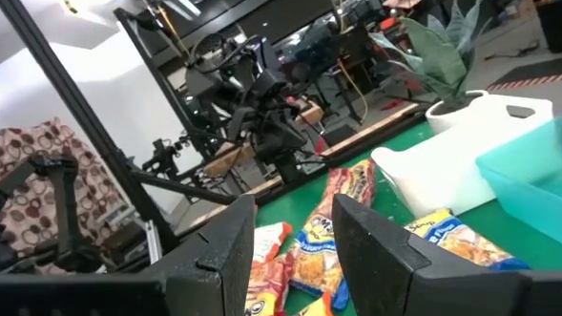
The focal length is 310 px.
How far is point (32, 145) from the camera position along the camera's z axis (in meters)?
2.71

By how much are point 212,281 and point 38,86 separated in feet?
13.17

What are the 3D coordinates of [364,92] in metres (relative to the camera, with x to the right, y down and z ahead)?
(1.286, -1.021, 4.893)

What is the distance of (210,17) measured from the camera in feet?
15.93

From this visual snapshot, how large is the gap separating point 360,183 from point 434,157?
11.9cm

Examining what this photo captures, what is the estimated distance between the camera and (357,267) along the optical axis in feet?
0.28

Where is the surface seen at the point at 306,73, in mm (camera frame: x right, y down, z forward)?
(399, -1308, 4893)

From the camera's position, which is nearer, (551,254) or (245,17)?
(551,254)

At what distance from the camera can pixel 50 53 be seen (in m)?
0.69

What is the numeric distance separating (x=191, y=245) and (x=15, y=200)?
10.013 feet

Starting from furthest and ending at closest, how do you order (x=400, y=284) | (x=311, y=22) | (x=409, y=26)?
(x=311, y=22) → (x=409, y=26) → (x=400, y=284)

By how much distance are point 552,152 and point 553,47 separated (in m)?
3.92

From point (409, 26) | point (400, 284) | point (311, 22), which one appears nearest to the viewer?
point (400, 284)

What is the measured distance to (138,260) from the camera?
839 mm

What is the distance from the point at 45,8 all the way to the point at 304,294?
3.95m

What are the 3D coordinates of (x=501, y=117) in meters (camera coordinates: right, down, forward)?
(0.311, -0.056, 0.447)

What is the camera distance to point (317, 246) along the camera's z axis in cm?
41.5

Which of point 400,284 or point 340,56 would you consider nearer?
point 400,284

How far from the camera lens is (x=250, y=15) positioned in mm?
4803

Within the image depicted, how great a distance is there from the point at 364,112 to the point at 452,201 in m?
4.76

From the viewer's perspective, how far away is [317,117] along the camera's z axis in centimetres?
186.5

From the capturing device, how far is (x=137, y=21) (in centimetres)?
228.1

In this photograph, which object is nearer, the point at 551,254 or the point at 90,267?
the point at 551,254
